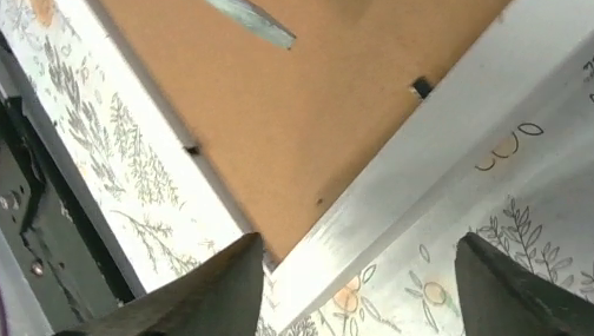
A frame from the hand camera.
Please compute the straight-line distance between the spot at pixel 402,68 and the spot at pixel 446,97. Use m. 0.017 m.
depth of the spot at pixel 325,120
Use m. 0.157 m.
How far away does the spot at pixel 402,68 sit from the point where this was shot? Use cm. 13.5 cm.
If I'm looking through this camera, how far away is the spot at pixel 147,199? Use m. 0.286 m.
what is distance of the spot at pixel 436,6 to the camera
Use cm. 12.4 cm.
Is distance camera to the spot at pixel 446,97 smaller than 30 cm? Yes.
